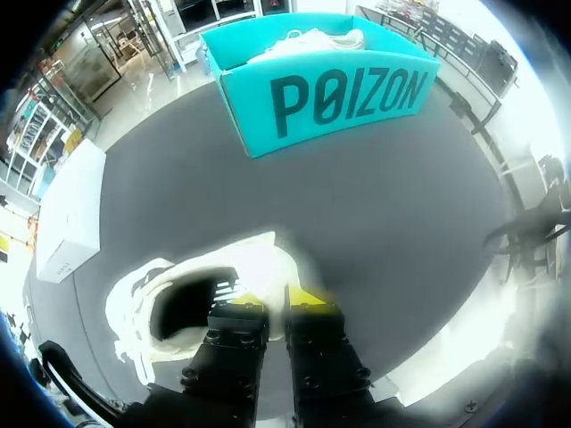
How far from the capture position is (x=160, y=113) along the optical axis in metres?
0.36

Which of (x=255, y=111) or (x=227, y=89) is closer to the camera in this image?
(x=227, y=89)

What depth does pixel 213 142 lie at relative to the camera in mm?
307

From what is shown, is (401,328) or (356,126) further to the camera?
(356,126)

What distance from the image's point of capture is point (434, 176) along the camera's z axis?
0.26 meters

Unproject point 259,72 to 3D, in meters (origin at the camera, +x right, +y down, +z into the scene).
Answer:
(-0.021, -0.149, 0.152)

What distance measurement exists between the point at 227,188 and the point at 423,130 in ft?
1.37

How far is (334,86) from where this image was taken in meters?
0.20

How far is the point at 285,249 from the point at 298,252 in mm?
17

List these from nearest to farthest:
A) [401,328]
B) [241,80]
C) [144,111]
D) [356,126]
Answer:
1. [241,80]
2. [401,328]
3. [356,126]
4. [144,111]

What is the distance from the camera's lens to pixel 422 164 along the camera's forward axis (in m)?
0.26

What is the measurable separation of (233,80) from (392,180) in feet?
0.87

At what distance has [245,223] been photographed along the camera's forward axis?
0.26 meters

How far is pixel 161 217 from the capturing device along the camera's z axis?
0.27m

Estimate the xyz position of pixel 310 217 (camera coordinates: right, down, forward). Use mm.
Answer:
(43, 1, 253)

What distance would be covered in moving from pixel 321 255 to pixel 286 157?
157 millimetres

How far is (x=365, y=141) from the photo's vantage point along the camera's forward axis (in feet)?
0.93
